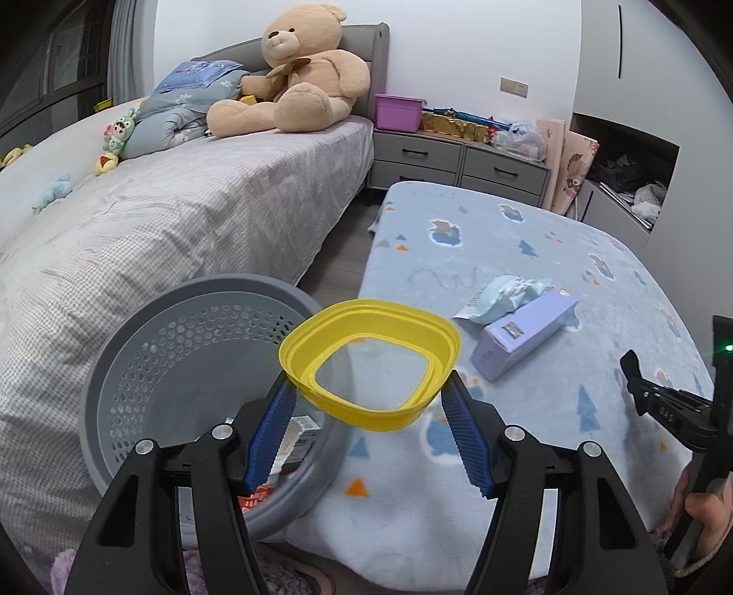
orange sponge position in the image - Can't see any orange sponge
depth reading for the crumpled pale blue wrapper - 0.251 m
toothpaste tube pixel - Not in view
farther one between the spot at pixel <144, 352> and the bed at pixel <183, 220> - The bed at pixel <183, 220>
